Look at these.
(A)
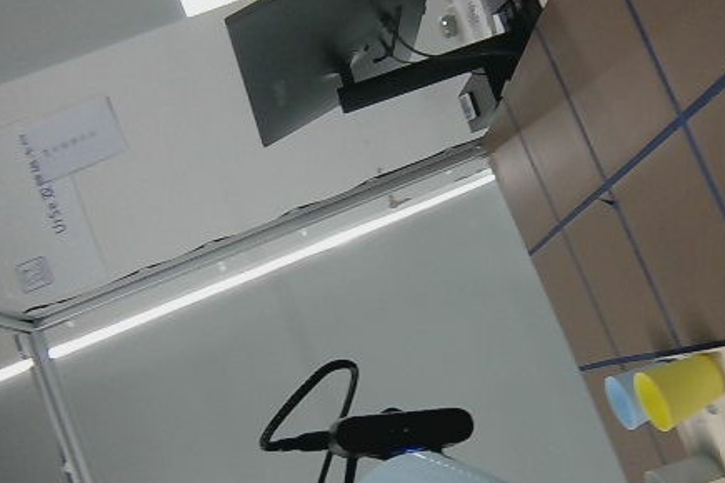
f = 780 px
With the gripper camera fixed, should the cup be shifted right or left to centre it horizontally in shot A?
left
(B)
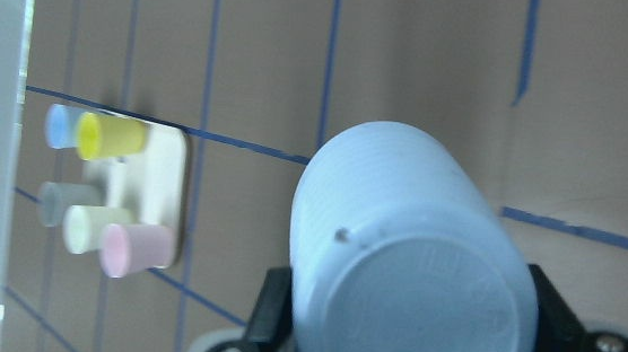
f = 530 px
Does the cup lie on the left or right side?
left
